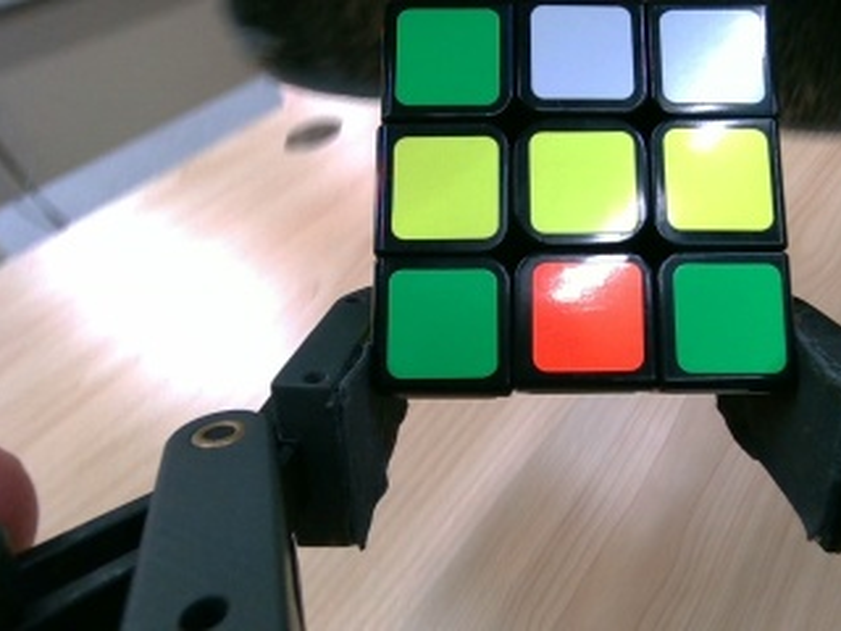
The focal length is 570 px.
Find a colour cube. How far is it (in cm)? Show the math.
Position in the image: (582, 269)
Opposite edges: (379, 197), (779, 197)
Apparent size = 779 - 379 = 400 px
Real size ≈ 5.7 cm
Distance from the camera = focal length · real size / apparent size = 570 · 5.7 / 400 = 8.1 cm
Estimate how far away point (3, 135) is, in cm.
121.0
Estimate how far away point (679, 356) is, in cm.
7.7
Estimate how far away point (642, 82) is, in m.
0.083
